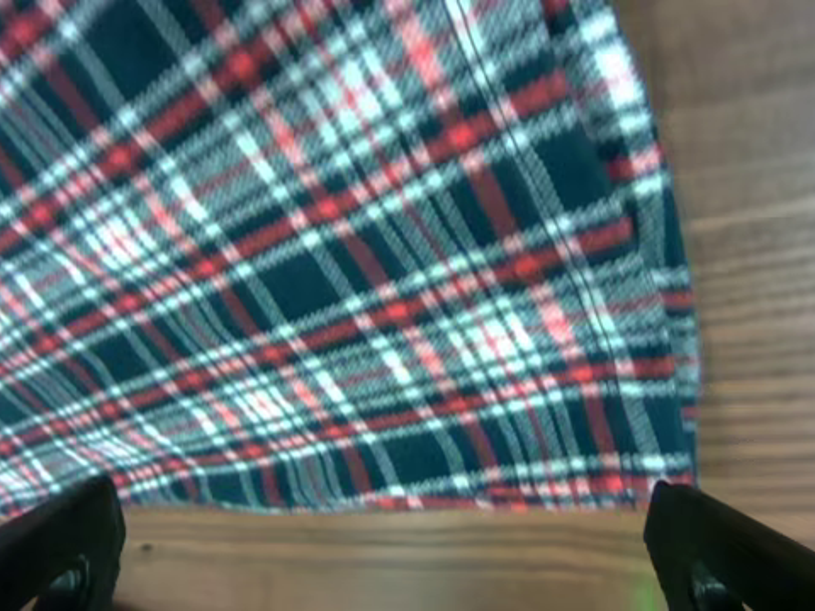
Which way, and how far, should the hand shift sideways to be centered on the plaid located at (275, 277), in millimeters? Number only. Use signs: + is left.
36
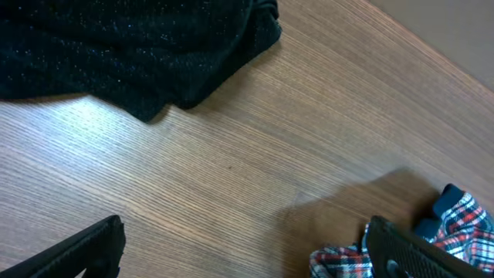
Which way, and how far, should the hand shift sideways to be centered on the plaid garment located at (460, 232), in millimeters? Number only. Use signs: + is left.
-271
